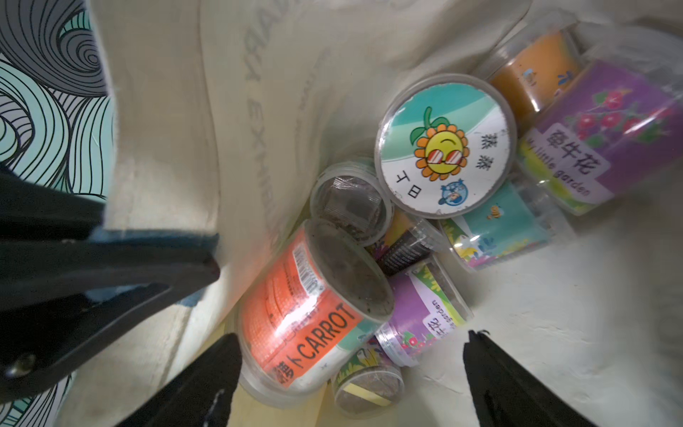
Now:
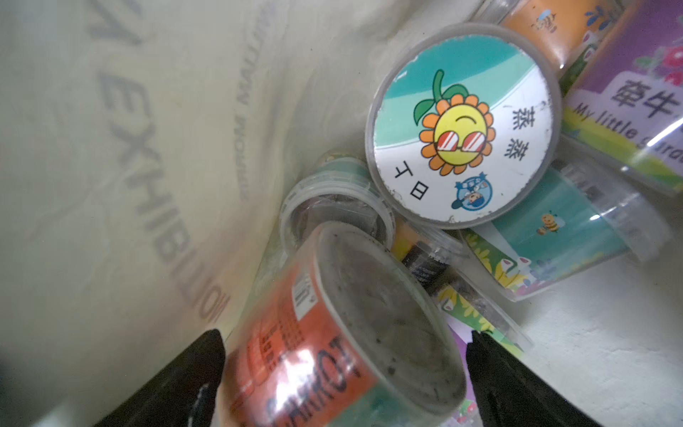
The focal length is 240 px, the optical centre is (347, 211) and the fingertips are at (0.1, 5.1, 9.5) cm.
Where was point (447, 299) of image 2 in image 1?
[417, 267]
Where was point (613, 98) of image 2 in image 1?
[547, 139]
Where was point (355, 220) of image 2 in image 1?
[363, 201]
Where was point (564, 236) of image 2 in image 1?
[504, 222]
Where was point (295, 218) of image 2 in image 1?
[322, 193]
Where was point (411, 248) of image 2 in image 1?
[404, 232]
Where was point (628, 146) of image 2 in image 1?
[548, 174]
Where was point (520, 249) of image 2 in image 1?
[475, 231]
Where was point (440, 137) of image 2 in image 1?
[429, 153]
